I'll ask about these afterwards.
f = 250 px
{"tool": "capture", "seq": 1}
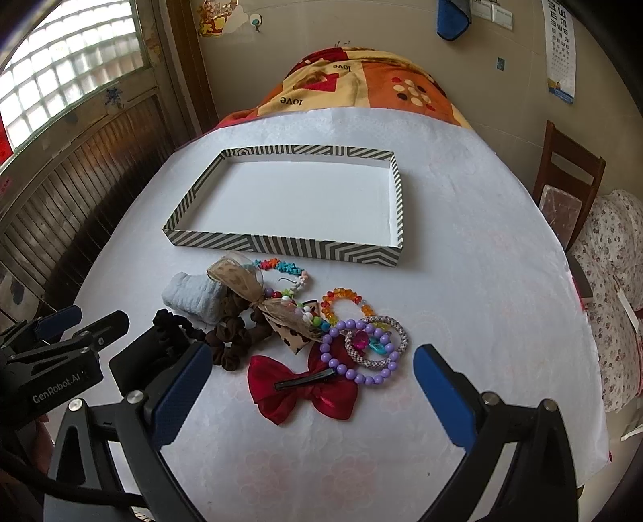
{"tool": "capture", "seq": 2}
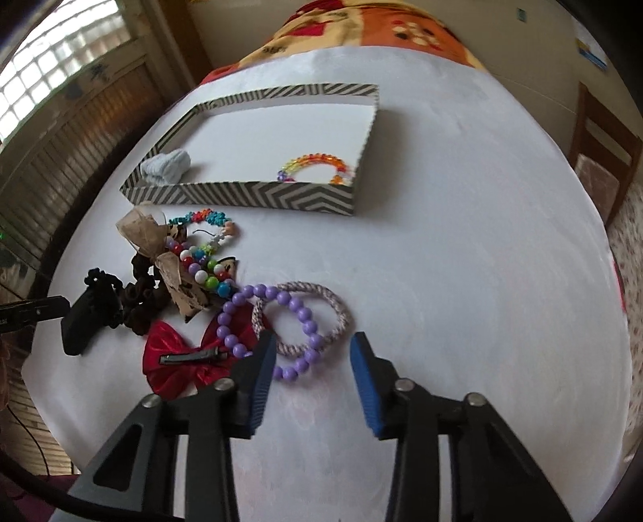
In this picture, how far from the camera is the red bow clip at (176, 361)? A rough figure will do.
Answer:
Approx. 6 inches
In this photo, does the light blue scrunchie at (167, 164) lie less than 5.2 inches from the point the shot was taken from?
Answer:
No
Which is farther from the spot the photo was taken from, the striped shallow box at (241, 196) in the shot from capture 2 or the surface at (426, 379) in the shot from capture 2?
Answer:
The striped shallow box at (241, 196) in the shot from capture 2
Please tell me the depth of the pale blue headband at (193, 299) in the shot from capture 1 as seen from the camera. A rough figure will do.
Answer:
Approx. 9 inches
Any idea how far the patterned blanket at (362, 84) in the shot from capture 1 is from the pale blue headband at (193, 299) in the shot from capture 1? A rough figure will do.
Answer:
Approx. 25 inches
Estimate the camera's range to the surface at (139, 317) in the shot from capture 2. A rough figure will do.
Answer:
Approx. 7 inches
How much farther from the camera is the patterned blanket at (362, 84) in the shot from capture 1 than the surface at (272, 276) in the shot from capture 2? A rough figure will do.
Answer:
12 inches
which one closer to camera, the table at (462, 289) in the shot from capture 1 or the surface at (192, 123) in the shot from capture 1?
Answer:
The table at (462, 289) in the shot from capture 1
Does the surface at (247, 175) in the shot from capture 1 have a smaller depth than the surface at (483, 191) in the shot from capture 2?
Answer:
No
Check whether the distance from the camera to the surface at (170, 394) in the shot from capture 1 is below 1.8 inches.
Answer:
No
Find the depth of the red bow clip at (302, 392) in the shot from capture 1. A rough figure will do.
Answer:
Approx. 8 inches
